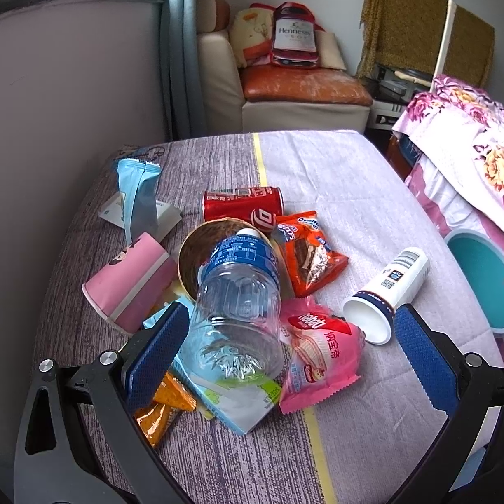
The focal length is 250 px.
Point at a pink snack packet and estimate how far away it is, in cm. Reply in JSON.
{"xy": [321, 356], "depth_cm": 17.3}
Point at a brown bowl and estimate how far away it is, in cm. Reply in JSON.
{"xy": [195, 253], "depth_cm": 25.4}
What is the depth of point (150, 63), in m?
0.726
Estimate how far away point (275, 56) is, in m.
1.115
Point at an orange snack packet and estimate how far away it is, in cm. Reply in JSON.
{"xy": [311, 257], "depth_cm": 26.8}
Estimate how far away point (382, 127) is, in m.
1.452
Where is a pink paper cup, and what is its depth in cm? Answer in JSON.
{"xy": [132, 282], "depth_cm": 18.7}
